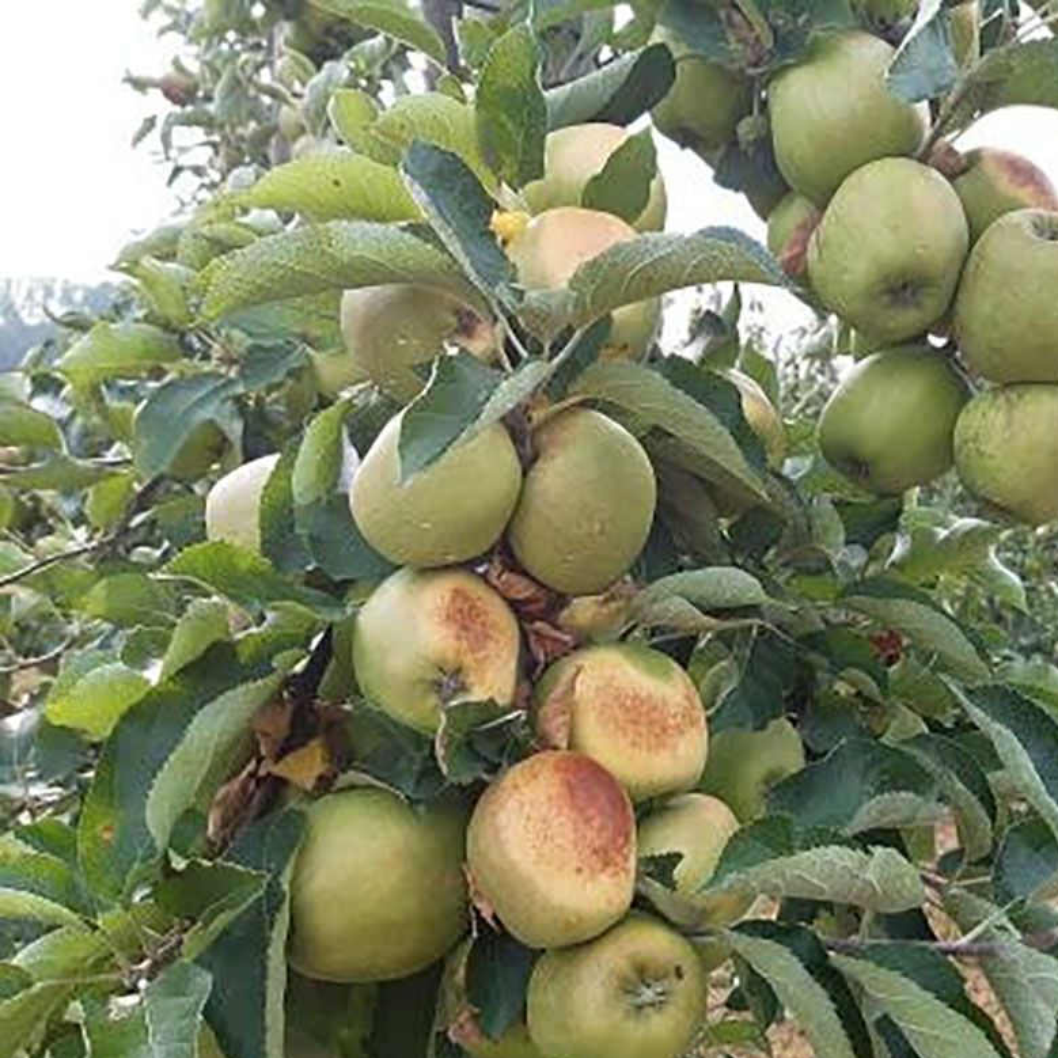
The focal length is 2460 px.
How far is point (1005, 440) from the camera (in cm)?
105.8
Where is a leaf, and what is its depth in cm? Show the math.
Location: (325, 266)
Edges: (204, 277), (444, 254)
Size in the image = √((444 - 204)² + (277 - 254)²) = 241 px
Physical size ≈ 9.2 cm
Depth = focal length × physical size / size in the image = 2460 × 9.2 / 241 = 93.9 cm
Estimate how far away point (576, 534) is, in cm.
96.1
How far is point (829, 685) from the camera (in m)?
1.13
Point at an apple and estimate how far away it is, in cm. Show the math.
Location: (376, 886)
Edges: (325, 979), (439, 801)
Size in the image = √((439 - 325)² + (979 - 801)²) = 211 px
Physical size ≈ 8.2 cm
Depth = focal length × physical size / size in the image = 2460 × 8.2 / 211 = 95.6 cm
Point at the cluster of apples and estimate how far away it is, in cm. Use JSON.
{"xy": [952, 289], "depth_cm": 109.0}
